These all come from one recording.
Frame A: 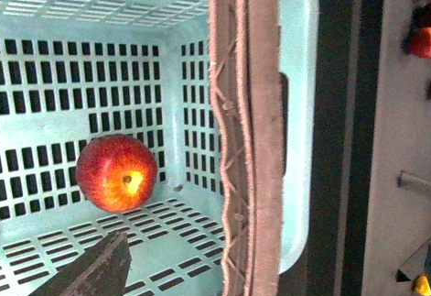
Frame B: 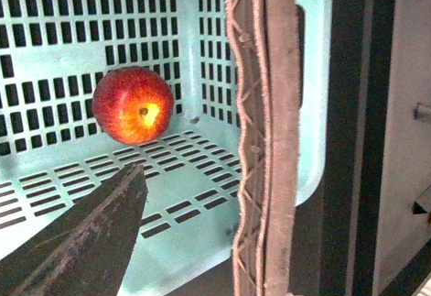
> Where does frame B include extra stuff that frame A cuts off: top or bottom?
Bottom
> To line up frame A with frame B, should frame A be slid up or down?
Up
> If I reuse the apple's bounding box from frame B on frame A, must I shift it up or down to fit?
Down
